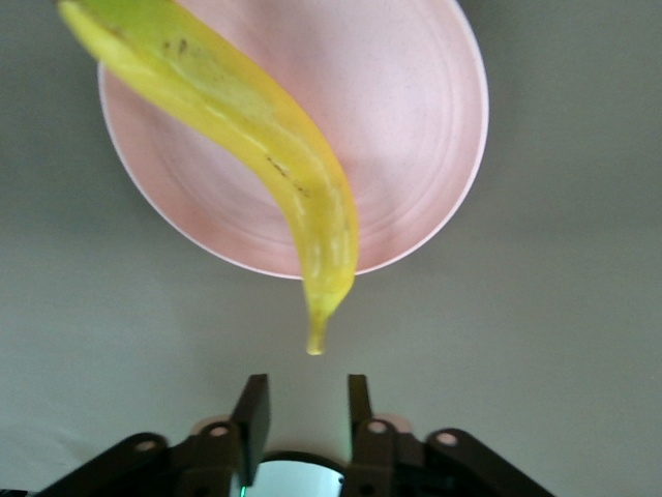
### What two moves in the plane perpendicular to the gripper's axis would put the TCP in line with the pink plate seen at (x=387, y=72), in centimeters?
3.8 centimeters right, then 14.4 centimeters up

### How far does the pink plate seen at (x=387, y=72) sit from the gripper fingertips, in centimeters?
15.8 centimeters

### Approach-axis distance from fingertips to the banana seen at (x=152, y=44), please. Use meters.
0.007 meters

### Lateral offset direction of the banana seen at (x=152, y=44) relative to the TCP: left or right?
left

